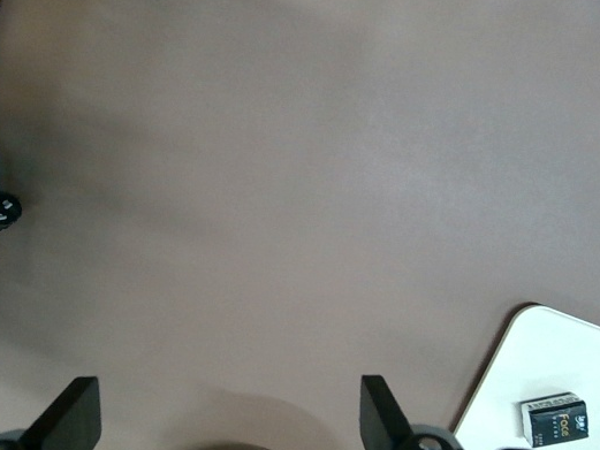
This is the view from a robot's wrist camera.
Query: Estimate the camera's range to the spot at (435, 15).
Result: Close to 18.9 inches.
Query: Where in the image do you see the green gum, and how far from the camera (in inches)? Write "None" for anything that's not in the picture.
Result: None
Query: Between the spot at (181, 227) and the spot at (78, 107), how far is it?
Result: Around 7.0 inches.
Query: Let me know the depth of the black box. Write "None" for anything that's not in the picture.
Result: Depth: 21.0 inches.
